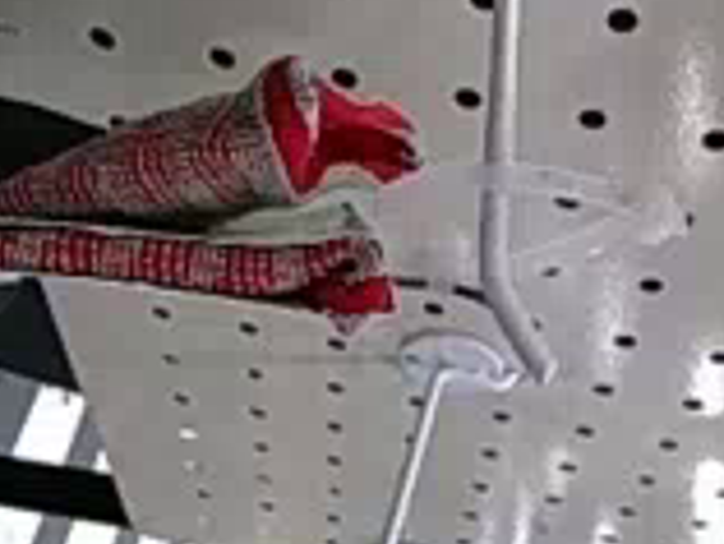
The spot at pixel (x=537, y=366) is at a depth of 12.9 centimetres.
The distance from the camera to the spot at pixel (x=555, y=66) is 21.7 centimetres.
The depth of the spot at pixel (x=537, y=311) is 29.2 centimetres.
